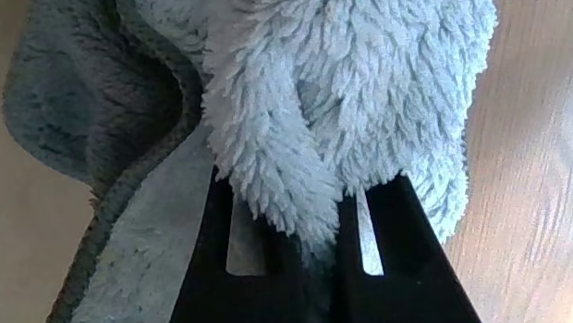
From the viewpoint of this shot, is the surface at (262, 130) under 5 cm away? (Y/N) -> N.
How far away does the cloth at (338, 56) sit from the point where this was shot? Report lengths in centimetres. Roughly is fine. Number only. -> 9
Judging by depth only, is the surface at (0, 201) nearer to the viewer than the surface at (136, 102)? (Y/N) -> N.
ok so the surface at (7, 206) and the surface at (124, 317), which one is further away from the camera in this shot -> surface at (7, 206)
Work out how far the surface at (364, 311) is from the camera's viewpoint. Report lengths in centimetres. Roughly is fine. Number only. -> 8
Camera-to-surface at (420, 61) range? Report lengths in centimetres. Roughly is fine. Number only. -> 10
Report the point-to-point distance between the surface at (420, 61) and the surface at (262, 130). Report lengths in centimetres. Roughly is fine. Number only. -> 3
